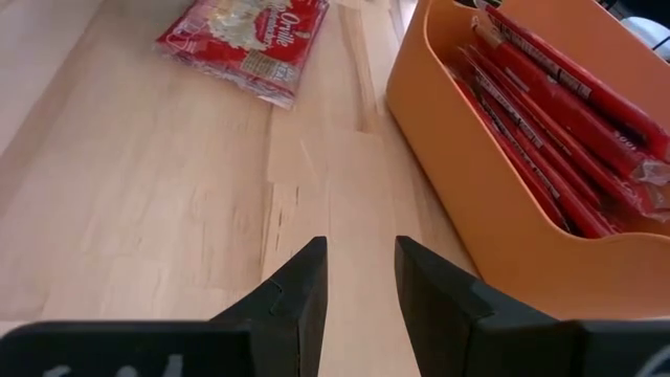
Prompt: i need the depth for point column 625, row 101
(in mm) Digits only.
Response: 206

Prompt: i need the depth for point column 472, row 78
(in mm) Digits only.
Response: 279

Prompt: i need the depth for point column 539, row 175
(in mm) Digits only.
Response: 237

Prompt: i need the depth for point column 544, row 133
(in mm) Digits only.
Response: 240

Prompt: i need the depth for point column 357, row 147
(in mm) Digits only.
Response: 267

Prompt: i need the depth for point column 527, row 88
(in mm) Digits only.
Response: 244

